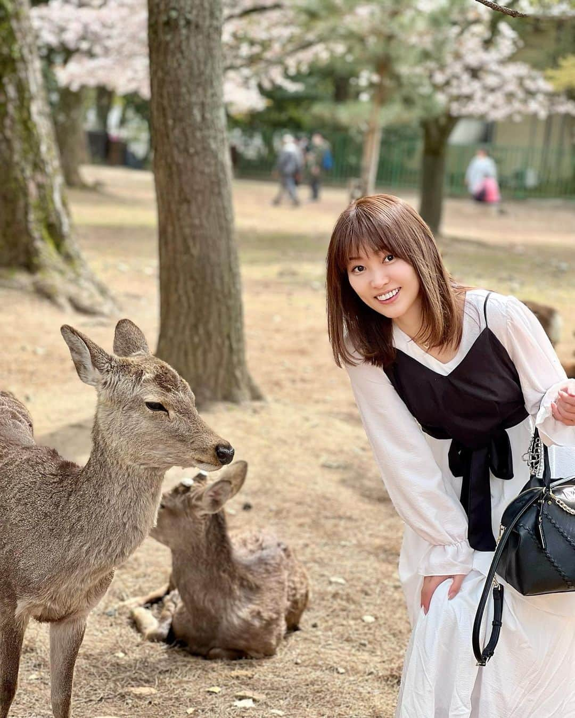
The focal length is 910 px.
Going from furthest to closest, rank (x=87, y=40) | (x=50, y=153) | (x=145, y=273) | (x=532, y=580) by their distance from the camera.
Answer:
(x=87, y=40) → (x=145, y=273) → (x=50, y=153) → (x=532, y=580)

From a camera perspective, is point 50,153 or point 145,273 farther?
point 145,273

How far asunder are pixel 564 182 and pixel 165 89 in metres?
27.8

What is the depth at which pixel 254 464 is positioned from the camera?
5.90 m

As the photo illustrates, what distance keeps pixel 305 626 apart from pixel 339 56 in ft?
50.9

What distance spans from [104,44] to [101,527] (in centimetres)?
1954

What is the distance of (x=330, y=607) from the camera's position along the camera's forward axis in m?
4.38

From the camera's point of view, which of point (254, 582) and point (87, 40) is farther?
point (87, 40)

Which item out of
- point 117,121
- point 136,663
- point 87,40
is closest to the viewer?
point 136,663

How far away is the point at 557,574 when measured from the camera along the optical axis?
248 centimetres

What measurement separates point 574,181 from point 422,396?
3057cm

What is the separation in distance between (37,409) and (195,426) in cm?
405

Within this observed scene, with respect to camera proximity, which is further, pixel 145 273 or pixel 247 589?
pixel 145 273

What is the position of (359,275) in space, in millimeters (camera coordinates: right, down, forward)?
(226, -260, 2850)

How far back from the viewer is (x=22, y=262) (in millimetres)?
9125

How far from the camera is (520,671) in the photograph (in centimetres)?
270

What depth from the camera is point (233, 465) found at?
377 cm

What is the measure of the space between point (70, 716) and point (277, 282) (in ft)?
32.1

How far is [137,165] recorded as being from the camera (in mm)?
35719

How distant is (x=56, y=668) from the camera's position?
9.86ft

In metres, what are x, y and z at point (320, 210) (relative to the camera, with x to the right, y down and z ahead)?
(0.87, -3.88, 23.81)

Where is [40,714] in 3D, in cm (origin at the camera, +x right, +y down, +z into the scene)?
(-89, 128, 329)

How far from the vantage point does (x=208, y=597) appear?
3906 millimetres
